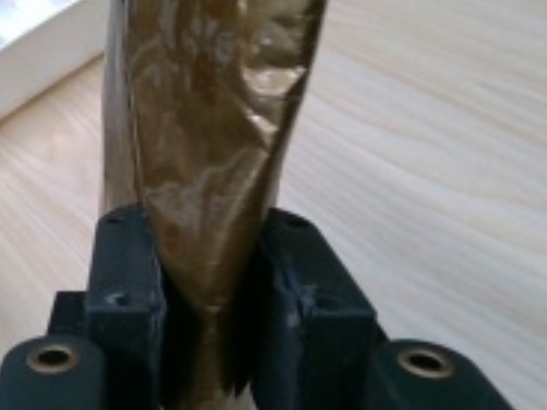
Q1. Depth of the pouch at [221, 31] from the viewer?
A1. 71 millimeters

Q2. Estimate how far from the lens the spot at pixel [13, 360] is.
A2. 64 millimeters

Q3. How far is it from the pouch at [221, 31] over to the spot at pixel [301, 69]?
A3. 10 millimeters

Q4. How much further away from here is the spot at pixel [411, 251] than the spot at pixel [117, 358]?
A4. 229 millimeters

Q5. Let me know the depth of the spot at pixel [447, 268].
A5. 293 millimeters

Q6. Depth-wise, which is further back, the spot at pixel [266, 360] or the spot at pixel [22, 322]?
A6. the spot at pixel [22, 322]

